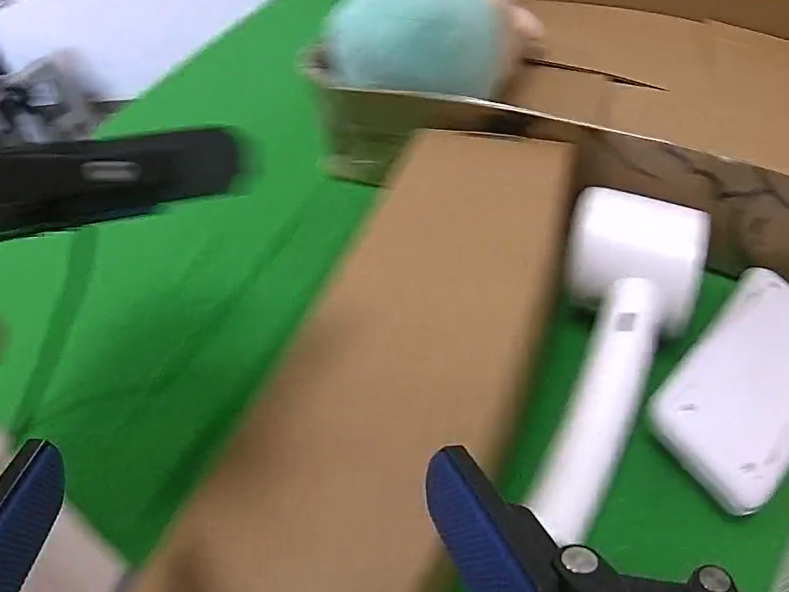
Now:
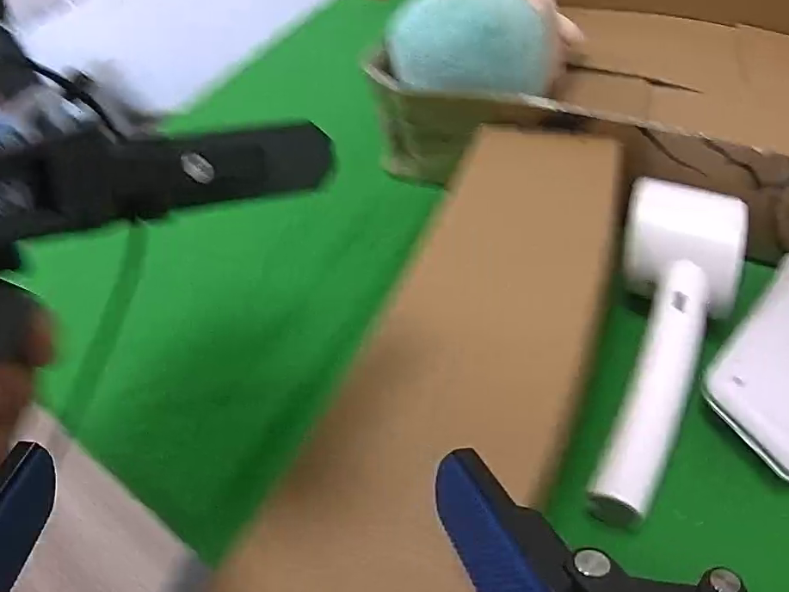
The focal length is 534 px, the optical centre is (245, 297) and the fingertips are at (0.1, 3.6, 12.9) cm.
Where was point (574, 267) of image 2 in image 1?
[510, 277]
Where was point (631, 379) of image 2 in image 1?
[571, 402]
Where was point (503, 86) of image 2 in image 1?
[445, 84]
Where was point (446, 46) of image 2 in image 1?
[386, 42]
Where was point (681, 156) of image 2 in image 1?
[638, 161]
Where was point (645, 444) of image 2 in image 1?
[583, 472]
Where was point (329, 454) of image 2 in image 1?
[252, 461]
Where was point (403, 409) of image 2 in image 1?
[325, 419]
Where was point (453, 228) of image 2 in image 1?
[383, 234]
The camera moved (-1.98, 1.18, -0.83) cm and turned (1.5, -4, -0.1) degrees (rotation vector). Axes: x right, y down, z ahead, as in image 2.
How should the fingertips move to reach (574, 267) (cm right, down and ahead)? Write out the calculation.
Match in image 1: (510, 277)
Lens distortion: too large to triangulate
Depth by eye: about 18.5 cm
Right of the camera: about 13.2 cm
Down from the camera: about -1.2 cm
From the fingertips = (right, down, depth) - fingertips = (13.2, -1.2, 18.5) - (0.1, 3.6, 12.9) = (13.1, -4.8, 5.6) cm
Would the fingertips close on that exact spot? no
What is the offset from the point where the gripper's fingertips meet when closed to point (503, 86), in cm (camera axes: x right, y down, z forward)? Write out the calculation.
Match in image 1: (445, 84)
Lens distortion: too large to triangulate
Depth by eye: about 26.9 cm
Right of the camera: about 15.2 cm
Down from the camera: about -12.4 cm
From the fingertips = (right, down, depth) - fingertips = (15.2, -12.4, 26.9) - (0.1, 3.6, 12.9) = (15.1, -16.0, 14.0) cm
Would the fingertips close on that exact spot? no
